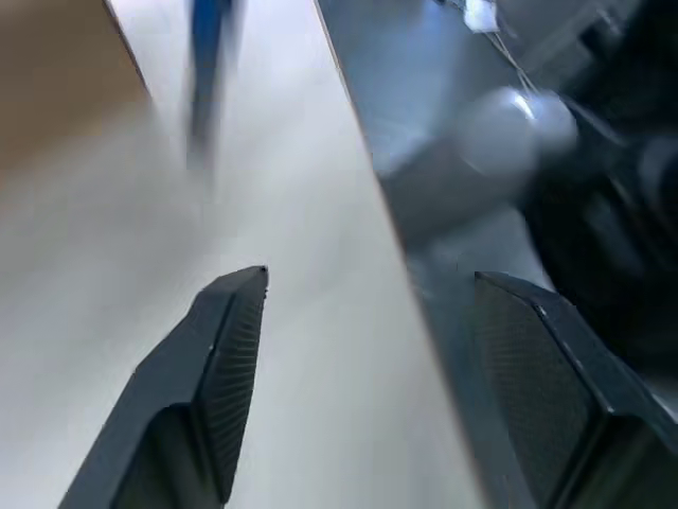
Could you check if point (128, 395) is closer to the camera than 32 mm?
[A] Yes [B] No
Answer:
[B]
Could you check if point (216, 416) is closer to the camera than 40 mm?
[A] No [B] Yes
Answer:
[A]
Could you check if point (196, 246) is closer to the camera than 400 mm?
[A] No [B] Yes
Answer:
[B]
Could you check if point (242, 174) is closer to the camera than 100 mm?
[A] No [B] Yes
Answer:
[A]
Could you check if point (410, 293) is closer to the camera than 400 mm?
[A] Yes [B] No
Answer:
[A]
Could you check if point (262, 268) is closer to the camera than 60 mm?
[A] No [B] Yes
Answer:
[A]
